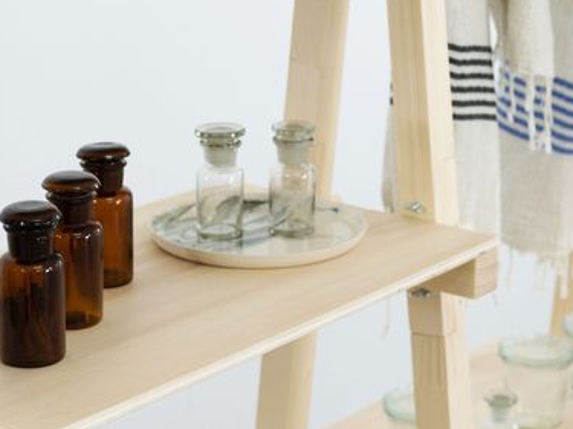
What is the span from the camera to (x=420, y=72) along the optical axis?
57.9 inches

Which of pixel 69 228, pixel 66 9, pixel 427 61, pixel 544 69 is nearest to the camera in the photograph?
pixel 69 228

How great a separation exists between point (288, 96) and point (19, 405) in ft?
2.28

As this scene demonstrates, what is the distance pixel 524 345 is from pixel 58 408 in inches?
45.9

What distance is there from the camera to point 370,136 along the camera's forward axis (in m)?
3.03

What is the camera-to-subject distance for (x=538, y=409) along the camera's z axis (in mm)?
2067

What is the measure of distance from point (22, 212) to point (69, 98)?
1557 millimetres

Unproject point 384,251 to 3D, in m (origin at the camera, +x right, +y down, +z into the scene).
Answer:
(0.10, 0.04, 1.43)

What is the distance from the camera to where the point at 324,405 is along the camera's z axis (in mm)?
3130

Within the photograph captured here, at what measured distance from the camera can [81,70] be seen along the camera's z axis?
8.65 ft

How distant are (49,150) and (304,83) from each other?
111cm

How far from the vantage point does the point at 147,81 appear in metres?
2.72

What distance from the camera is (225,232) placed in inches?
56.7

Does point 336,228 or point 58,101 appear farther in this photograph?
point 58,101

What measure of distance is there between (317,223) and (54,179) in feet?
1.19

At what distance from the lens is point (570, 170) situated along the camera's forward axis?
1988 millimetres

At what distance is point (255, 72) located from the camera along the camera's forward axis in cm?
287

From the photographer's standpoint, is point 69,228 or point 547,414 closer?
point 69,228

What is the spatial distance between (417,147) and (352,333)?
166cm

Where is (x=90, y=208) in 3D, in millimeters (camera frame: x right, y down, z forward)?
(-165, -5, 1223)

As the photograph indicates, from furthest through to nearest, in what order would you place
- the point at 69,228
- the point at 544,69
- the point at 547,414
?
1. the point at 547,414
2. the point at 544,69
3. the point at 69,228

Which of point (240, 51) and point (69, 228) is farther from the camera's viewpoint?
point (240, 51)

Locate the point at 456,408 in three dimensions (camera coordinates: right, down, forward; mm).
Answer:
(179, 205, 1539)
